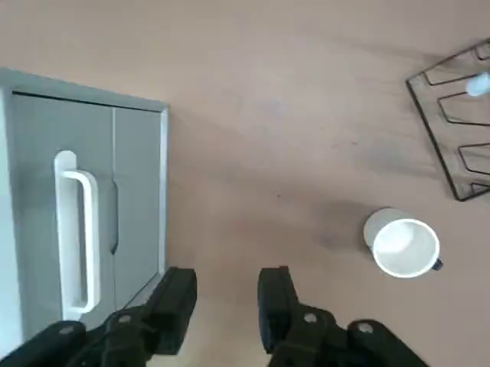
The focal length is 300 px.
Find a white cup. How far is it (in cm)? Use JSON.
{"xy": [402, 242], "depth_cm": 52.5}
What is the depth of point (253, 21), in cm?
49.8
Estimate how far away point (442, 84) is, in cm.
47.5
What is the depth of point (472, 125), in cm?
48.0
